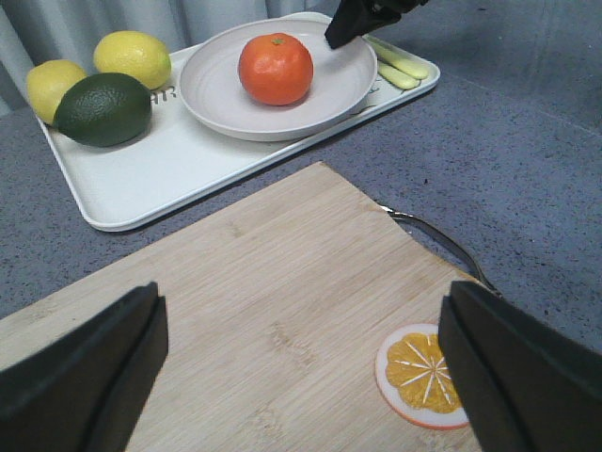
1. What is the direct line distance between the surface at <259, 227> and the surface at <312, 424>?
The estimated distance from the surface at <312, 424> to the surface at <259, 227> is 14.3 cm.
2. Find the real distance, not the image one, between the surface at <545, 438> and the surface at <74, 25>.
The segment joining the surface at <545, 438> and the surface at <74, 25> has a length of 59.3 cm.
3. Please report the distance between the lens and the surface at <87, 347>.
From where the picture was taken, the surface at <87, 347> is about 8.2 cm away.
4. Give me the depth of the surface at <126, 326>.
From the viewpoint of this photo, the surface at <126, 326> is 9.3 cm away.
